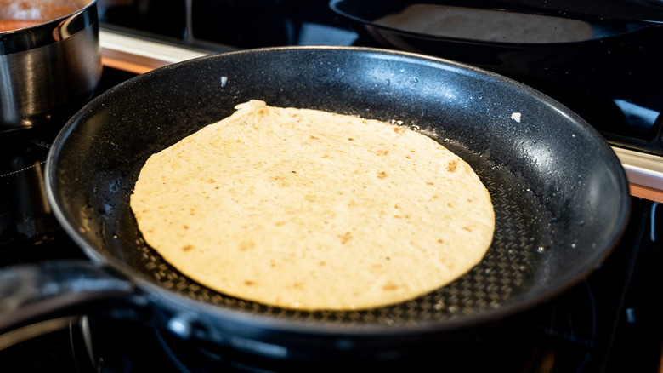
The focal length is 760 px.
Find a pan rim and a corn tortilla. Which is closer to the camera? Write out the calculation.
Pan rim: pixel (300, 323), depth ≈ 31.8 cm
Corn tortilla: pixel (312, 210), depth ≈ 45.5 cm
Comparison: 31.8 < 45.5
Closer to the camera: pan rim
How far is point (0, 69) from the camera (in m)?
0.473
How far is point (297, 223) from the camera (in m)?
0.444
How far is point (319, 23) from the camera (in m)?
0.584
